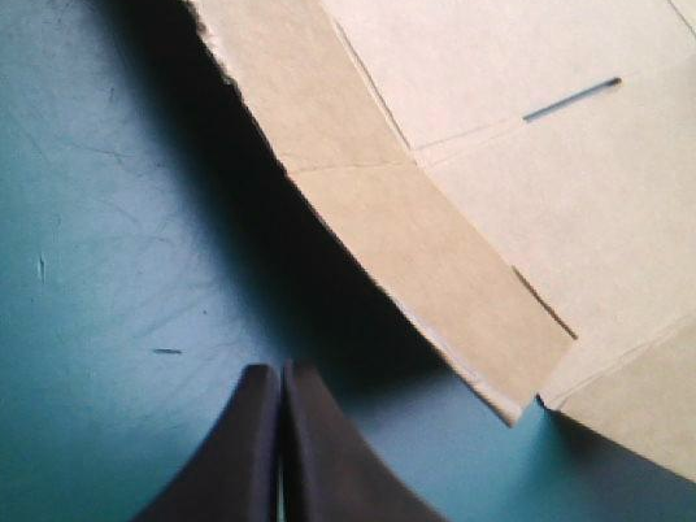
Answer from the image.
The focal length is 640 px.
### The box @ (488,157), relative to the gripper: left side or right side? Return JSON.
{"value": "right"}

